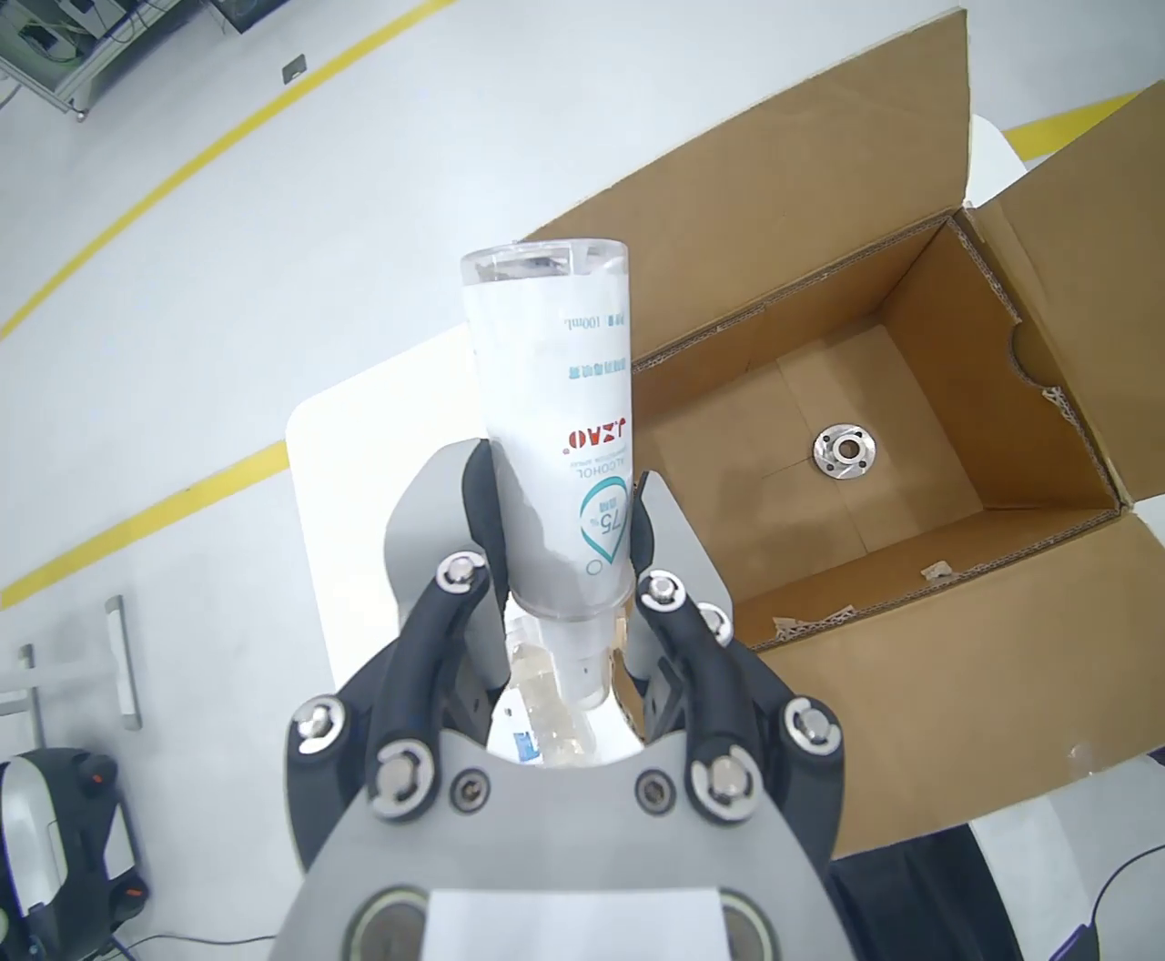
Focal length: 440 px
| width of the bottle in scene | 3.5 cm |
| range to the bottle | 9.7 cm |
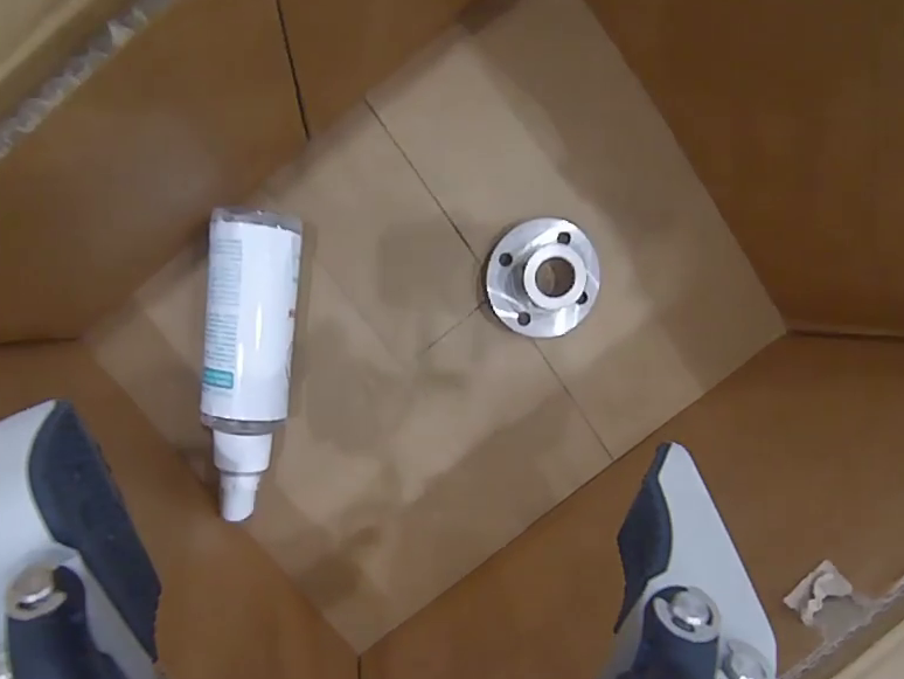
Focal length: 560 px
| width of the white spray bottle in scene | 3.8 cm |
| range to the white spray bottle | 23.5 cm |
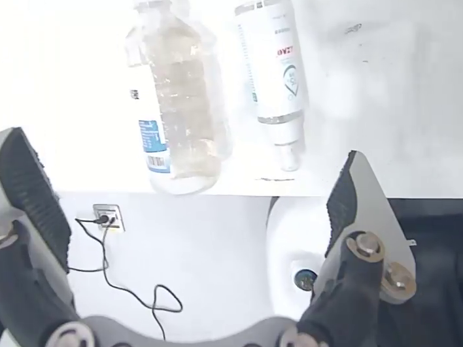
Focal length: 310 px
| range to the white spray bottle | 23.5 cm |
